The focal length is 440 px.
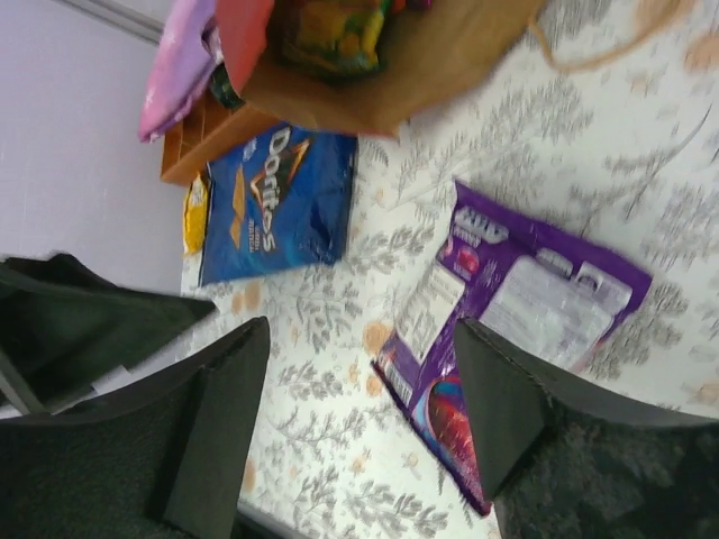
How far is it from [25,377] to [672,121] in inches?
13.65

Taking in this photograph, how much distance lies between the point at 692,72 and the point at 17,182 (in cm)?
78.0

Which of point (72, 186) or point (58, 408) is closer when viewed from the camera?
point (58, 408)

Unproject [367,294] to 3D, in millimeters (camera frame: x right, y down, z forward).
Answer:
(4, 17, 380)

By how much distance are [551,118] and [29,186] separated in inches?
27.79

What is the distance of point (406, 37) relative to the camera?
375 millimetres

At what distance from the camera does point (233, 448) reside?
0.359 ft

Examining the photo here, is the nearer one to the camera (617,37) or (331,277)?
(617,37)

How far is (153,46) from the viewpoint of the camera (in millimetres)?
782

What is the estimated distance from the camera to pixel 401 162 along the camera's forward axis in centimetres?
36.8

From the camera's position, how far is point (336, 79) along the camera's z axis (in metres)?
0.407

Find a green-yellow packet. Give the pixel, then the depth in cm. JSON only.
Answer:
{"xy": [338, 34], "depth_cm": 39.1}

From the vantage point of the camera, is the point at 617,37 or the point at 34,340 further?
the point at 617,37

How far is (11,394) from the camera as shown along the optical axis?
0.662 ft

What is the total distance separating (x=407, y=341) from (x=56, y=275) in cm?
24.0

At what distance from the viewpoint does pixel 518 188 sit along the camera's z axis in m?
0.285

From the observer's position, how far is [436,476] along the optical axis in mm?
305

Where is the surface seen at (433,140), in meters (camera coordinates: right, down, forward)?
(0.055, -0.105, 0.345)
